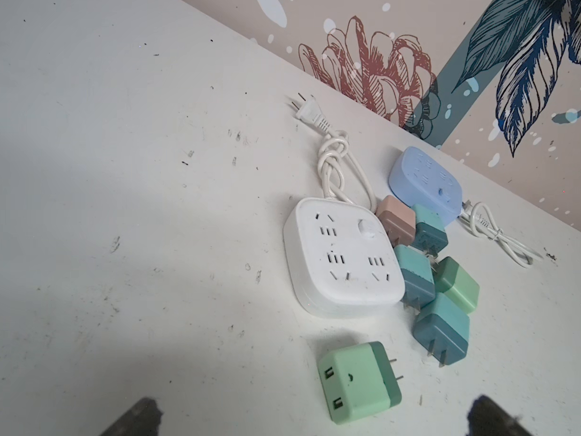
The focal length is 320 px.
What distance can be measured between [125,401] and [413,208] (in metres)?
0.320

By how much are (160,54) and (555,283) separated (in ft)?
2.019

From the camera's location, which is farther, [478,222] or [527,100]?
[527,100]

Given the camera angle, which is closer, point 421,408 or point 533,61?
point 421,408

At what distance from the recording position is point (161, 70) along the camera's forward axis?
1.151 feet

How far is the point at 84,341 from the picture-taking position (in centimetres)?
18.1

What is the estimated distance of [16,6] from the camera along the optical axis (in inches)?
12.34

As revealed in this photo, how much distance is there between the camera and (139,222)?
0.236 metres

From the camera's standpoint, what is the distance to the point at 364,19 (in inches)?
18.68

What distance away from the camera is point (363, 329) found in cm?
26.1

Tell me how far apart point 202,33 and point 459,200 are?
1.300 ft

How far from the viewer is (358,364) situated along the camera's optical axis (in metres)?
0.210

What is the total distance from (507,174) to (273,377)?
63.3 cm

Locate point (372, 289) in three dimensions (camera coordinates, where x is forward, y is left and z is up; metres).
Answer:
(0.250, -0.066, -0.053)

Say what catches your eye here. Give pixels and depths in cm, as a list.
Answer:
- light green plug (356, 382): 20.2 cm
- white square socket block (339, 256): 25.5 cm

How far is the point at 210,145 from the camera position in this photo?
31.4 centimetres

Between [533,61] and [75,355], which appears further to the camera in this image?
[533,61]

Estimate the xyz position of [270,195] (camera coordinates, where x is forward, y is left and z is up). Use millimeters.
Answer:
(309, 18, 20)
